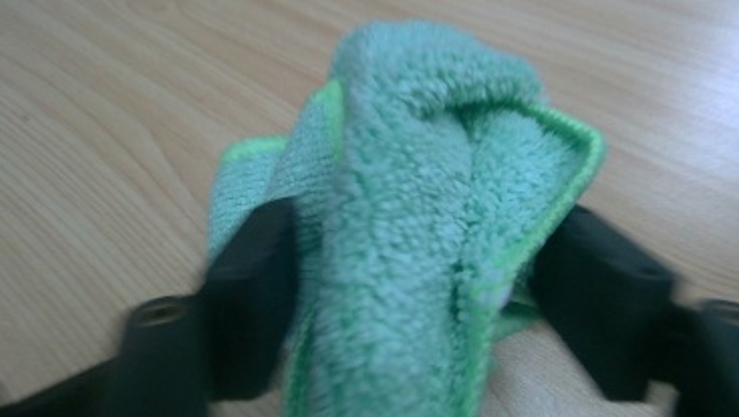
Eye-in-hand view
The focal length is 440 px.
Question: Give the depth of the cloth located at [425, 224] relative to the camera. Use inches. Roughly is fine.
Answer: Roughly 3 inches.

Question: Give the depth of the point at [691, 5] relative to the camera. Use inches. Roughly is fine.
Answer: Roughly 9 inches.

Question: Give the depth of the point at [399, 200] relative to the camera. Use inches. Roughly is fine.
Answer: Roughly 3 inches.

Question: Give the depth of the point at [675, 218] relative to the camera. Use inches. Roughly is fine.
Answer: Roughly 6 inches.

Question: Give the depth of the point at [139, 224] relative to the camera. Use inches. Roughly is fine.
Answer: Roughly 7 inches.

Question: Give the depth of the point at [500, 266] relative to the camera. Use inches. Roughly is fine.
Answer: Roughly 3 inches.

